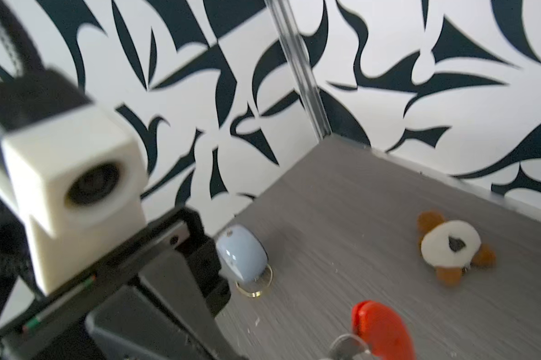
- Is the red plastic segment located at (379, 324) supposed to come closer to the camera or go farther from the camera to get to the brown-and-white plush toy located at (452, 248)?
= farther
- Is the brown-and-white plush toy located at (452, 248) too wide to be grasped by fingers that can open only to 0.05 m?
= yes
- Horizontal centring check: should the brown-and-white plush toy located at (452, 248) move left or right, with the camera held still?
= left
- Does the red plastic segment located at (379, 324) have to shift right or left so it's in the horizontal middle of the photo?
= left
